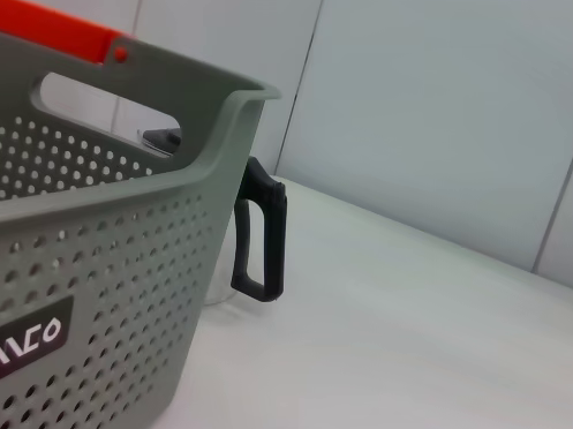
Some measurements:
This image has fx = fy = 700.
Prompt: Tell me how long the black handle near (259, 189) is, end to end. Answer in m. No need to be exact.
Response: 0.10 m or so.

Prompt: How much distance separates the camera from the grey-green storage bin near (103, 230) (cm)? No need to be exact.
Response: Roughly 26 cm from the viewpoint.

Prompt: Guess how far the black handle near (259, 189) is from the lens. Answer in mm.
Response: Depth: 510 mm.

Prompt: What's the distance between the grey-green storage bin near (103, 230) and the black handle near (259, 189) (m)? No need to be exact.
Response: Just about 0.25 m.

